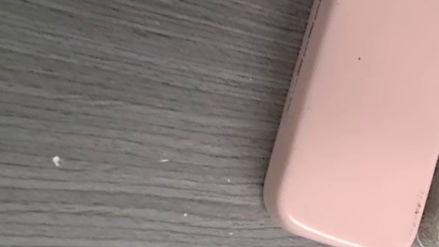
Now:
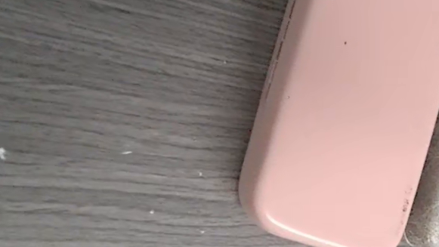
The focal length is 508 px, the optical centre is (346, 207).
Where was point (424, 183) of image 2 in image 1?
[434, 188]
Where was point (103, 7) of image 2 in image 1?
[145, 32]
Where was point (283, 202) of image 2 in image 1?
[303, 204]
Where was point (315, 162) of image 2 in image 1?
[333, 166]
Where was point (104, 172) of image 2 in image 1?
[144, 178]
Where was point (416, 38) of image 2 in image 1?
[425, 54]
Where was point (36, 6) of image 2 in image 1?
[88, 32]
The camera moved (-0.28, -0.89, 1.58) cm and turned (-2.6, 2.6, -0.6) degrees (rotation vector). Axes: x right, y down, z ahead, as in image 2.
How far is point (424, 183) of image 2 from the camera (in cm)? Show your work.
Match in image 1: (434, 188)
Lens distortion: small
Without the rotation = (434, 188) rotated by (2.6, -2.6, 0.6) degrees = (411, 166)
Disparity in y = 166 - 183 = -17 px
Pixels from centre = 166 - 207 = -41 px
Depth = (focal length · move down - pixels from centre · move ahead) / disparity = (508 · (-0.89) - (-41) · 1.58) / (-17) = (-452.12 - (-64.78)) / (-17) = -387.34 / (-17) = 22.8 cm
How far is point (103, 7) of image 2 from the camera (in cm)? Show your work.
Match in image 1: (145, 32)
Lens distortion: small, but non-square pixels can throw off triangulation
Estimated depth ≈ 17.0 cm
